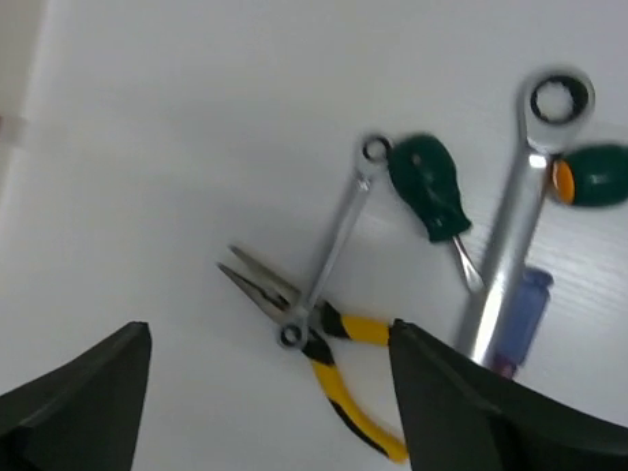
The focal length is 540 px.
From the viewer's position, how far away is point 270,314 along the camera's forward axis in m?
0.32

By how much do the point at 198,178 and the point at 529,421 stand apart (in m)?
0.28

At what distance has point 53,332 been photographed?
1.190ft

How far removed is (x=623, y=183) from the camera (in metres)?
0.27

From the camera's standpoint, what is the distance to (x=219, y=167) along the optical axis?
0.34 meters

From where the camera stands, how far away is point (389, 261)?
12.61 inches

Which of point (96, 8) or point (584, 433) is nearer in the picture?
point (584, 433)

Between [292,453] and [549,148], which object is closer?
[549,148]

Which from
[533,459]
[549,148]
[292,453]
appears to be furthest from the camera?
[292,453]

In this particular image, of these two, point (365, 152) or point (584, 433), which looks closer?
point (584, 433)

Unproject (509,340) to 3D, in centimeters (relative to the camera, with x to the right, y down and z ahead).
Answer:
(10.7, 5.8, 30.0)

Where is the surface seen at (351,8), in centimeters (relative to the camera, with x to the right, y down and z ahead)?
(2.1, -13.1, 31.7)

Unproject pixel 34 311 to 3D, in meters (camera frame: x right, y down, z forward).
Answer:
(-0.198, 0.054, 0.365)

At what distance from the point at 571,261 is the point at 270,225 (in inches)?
6.75

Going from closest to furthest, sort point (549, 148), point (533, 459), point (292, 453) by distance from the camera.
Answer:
point (533, 459) < point (549, 148) < point (292, 453)

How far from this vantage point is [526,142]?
11.72 inches

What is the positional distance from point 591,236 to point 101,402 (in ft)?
0.91

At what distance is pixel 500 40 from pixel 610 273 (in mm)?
141

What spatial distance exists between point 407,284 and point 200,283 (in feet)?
0.43

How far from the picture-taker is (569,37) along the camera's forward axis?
11.75 inches

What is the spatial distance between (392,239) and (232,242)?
0.323 ft

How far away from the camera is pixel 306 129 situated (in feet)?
1.07

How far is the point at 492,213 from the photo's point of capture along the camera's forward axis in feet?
1.01
